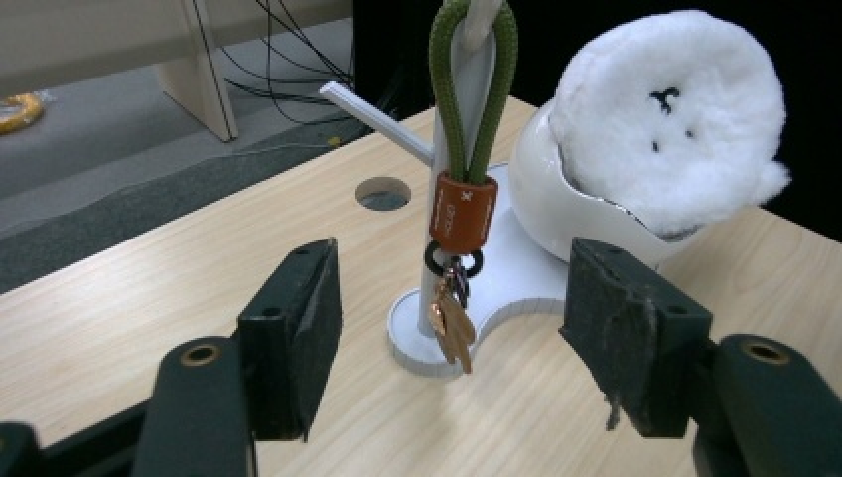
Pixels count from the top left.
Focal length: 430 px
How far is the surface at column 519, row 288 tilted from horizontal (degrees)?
about 1 degree
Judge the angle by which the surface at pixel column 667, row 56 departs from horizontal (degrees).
about 67 degrees
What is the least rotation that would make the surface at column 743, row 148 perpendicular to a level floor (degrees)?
about 54 degrees
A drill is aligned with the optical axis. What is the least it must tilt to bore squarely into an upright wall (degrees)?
about 44 degrees
